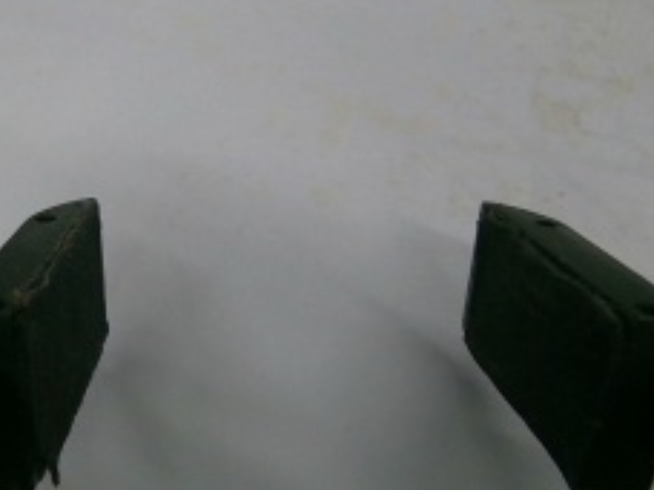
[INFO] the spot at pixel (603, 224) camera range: 13.9 cm
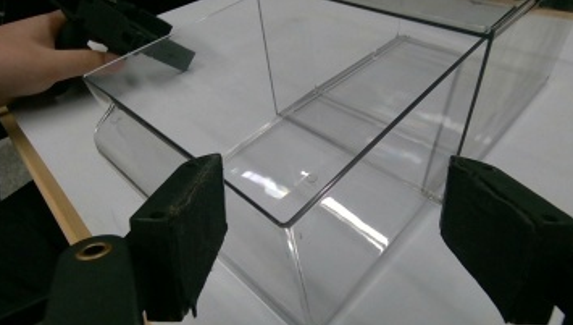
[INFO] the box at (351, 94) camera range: 28.5 cm
